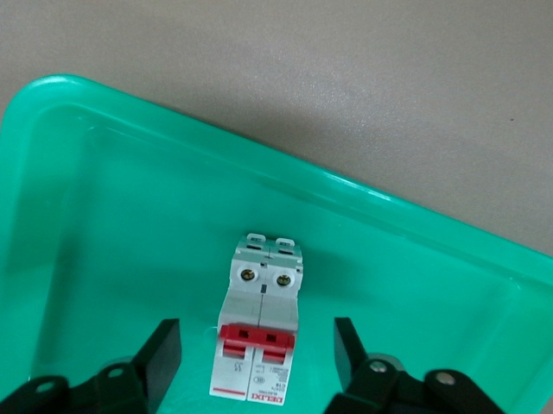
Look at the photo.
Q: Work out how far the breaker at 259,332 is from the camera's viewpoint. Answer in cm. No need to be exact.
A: Roughly 14 centimeters from the viewpoint.
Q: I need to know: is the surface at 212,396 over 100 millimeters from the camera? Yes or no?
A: Yes
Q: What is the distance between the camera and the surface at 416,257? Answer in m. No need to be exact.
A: The depth is 0.20 meters.
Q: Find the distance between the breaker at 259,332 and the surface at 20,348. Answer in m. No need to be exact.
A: It's about 0.18 meters.
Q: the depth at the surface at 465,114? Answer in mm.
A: I'd estimate 183 millimeters.
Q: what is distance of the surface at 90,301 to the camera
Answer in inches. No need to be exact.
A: Maybe 9 inches.
